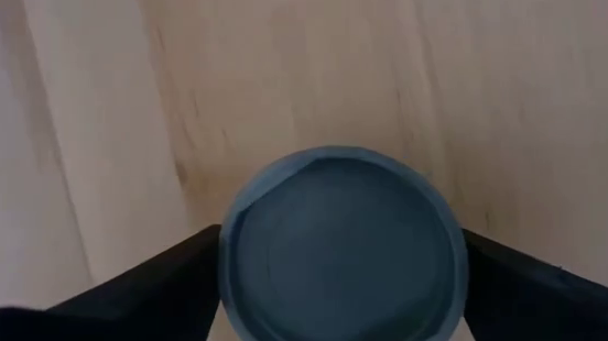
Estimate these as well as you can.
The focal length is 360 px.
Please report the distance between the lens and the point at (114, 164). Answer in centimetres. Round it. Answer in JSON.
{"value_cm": 14}
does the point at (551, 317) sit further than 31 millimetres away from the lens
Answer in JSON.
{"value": true}
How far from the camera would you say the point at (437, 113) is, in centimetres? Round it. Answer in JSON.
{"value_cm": 12}
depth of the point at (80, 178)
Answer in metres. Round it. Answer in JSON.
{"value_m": 0.14}
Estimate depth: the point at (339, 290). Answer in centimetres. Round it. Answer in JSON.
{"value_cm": 10}
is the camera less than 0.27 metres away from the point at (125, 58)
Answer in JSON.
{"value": true}
